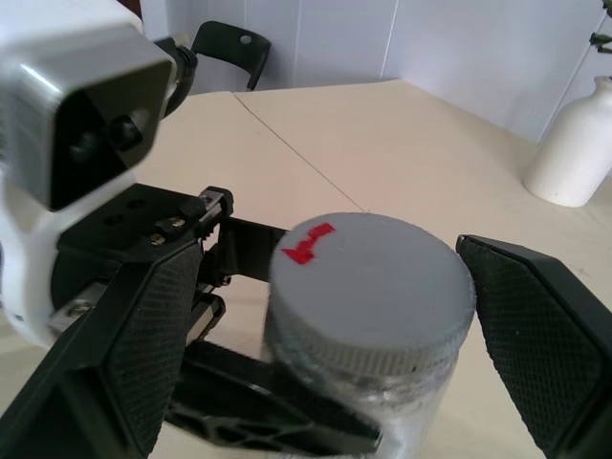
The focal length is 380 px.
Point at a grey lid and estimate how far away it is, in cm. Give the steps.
Position in the image: (381, 301)
Endpoints: (271, 294), (473, 294)
Span in pixels = 473 - 271 = 202 px
True span: about 4.5 cm
Distance = focal length * true span / span in pixels = 380 * 4.5 / 202 = 8.5 cm
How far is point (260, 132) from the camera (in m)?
0.548
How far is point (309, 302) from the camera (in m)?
0.078
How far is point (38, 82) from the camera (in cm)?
7.1
